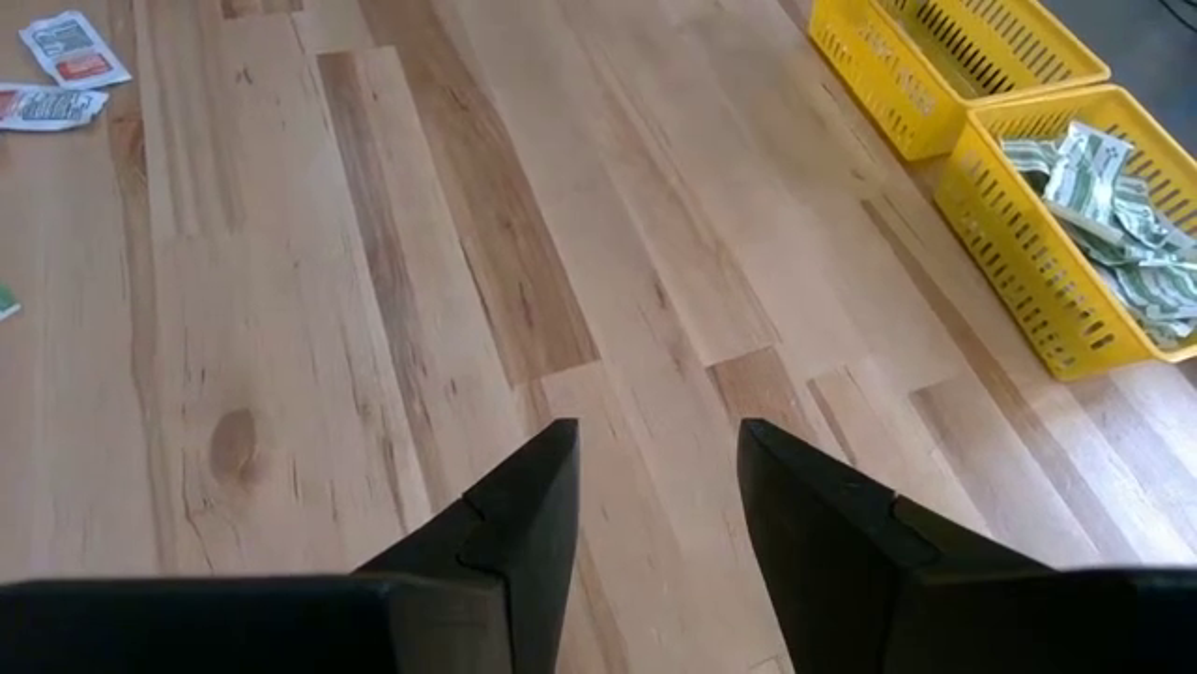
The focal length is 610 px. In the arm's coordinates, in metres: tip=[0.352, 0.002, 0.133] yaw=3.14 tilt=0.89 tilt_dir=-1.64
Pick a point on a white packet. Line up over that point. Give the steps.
White packet: at (77, 58)
Spot straight below the gripper: (611, 575)
Offset right in the image ≈ -0.285 m
Offset up in the image ≈ 0.250 m
Image right, in the arm's axes = (cos(yaw), sin(yaw)) = (cos(3.14), sin(3.14)) = (-1.000, 0.002)
Image up, in the arm's axes = (-sin(yaw), cos(yaw)) = (-0.002, -1.000)
Move = offset right × image right + offset up × image up = -0.285 × (-1.000, 0.002) + 0.250 × (-0.002, -1.000) = (0.284, -0.251) m
New position = tip + move = (0.352, 0.002) + (0.284, -0.251) = (0.636, -0.249) m
Length of the move = √(0.284² + (-0.251)²) = 0.379 m
Lined up before moving (within 0.02 m)? 0.379 ≥ 0.02, so no
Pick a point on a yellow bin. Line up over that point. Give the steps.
Yellow bin: at (894, 53)
Spot straight below the gripper: (611, 575)
Offset right in the image ≈ 0.159 m
Offset up in the image ≈ 0.275 m
Image right, in the arm's axes = (cos(yaw), sin(yaw)) = (cos(3.14), sin(3.14)) = (-1.000, 0.002)
Image up, in the arm's axes = (-sin(yaw), cos(yaw)) = (-0.002, -1.000)
Move = offset right × image right + offset up × image up = 0.159 × (-1.000, 0.002) + 0.275 × (-0.002, -1.000) = (-0.160, -0.275) m
New position = tip + move = (0.352, 0.002) + (-0.160, -0.275) = (0.192, -0.273) m
Length of the move = √((-0.160)² + (-0.275)²) = 0.318 m
Lined up before moving (within 0.02 m)? 0.318 ≥ 0.02, so no
